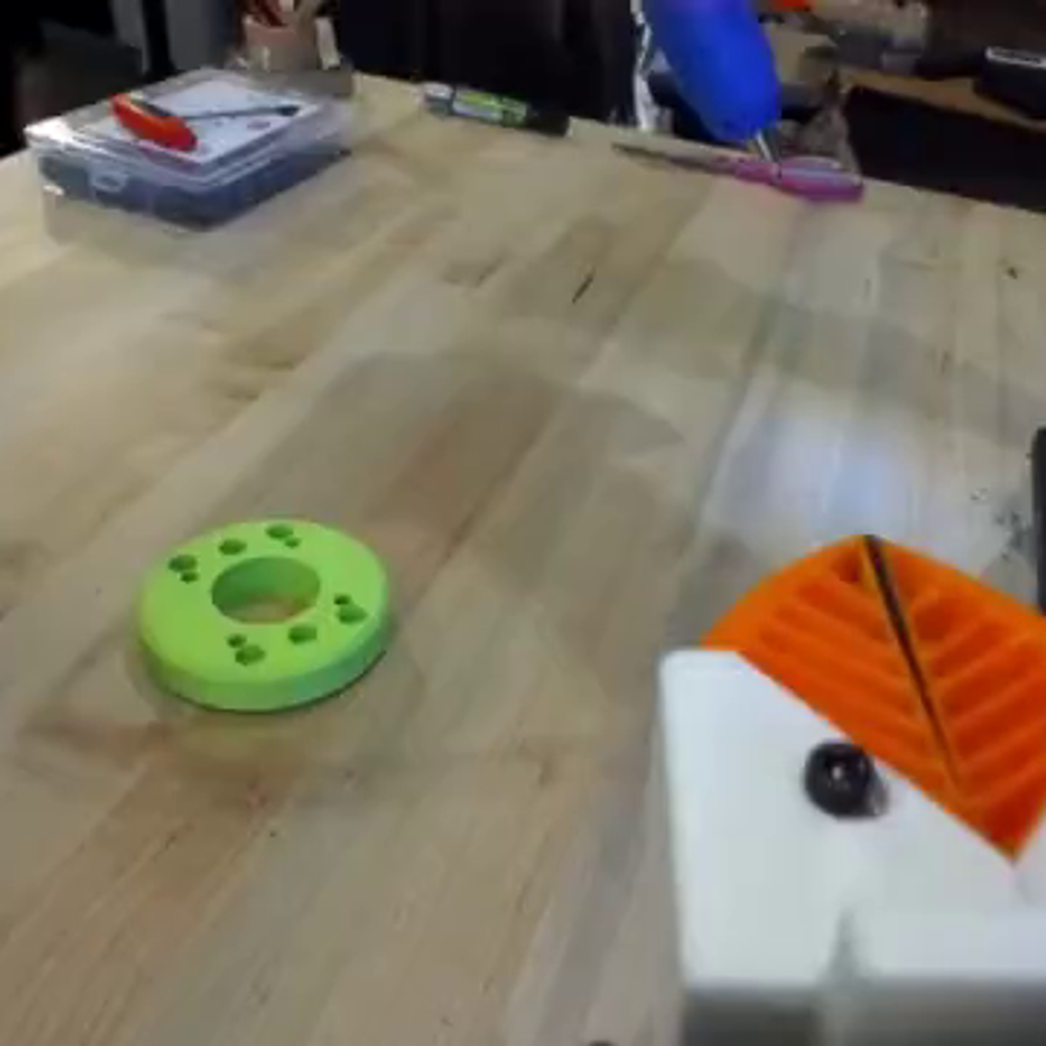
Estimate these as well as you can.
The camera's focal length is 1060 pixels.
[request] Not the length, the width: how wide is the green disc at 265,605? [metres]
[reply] 0.084 m.
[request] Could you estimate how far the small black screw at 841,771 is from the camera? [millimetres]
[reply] 114 mm.
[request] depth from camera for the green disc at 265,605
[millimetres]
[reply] 401 mm.
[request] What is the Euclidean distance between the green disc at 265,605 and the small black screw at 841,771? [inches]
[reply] 12.9 in.
